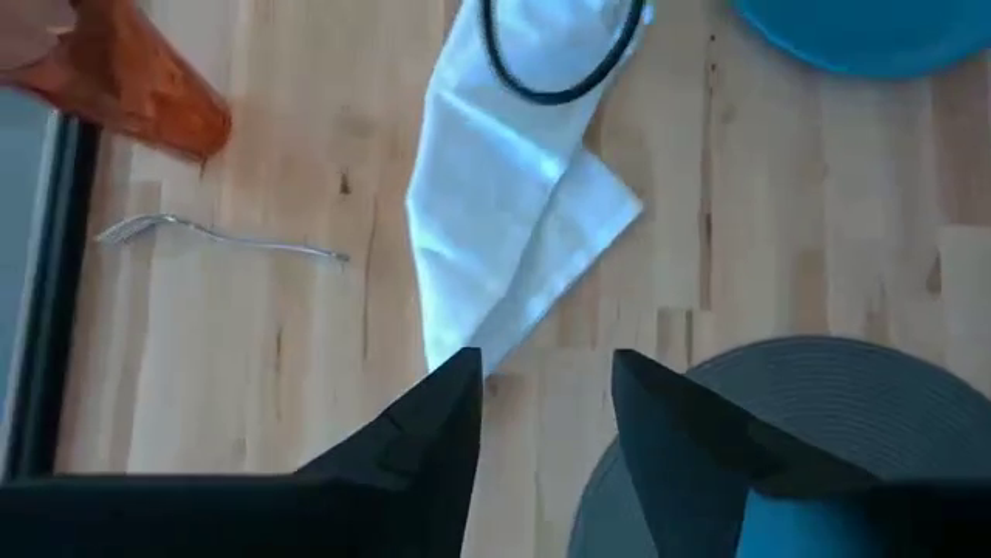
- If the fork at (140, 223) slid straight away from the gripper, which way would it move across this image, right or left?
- left
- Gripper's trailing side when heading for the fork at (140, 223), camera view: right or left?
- right
